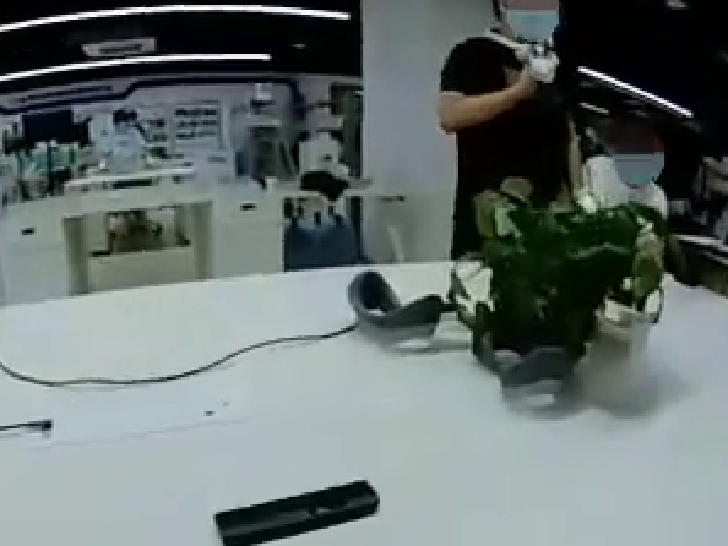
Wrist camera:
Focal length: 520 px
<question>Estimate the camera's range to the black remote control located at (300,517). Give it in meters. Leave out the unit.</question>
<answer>0.42</answer>
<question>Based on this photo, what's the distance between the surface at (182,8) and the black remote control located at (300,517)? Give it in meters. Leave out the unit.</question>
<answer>4.33</answer>
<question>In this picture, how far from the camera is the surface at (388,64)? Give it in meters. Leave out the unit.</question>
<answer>3.26</answer>
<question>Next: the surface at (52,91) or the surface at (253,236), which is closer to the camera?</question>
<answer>surface at (253,236)</answer>
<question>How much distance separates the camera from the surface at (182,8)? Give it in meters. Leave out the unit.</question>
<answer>3.72</answer>
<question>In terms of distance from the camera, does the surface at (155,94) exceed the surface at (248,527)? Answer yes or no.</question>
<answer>Yes</answer>
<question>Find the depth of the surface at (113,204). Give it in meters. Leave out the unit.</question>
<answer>2.42</answer>
